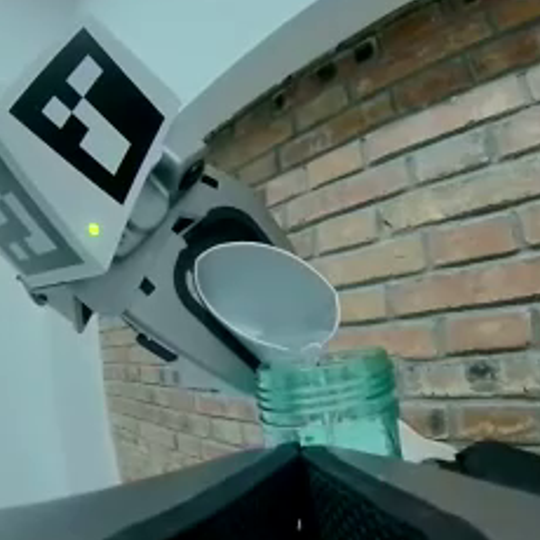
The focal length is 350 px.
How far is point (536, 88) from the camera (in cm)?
36.5
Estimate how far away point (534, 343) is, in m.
0.371
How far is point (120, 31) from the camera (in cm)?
87.7
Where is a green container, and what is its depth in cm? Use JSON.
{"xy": [334, 400], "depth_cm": 13.8}
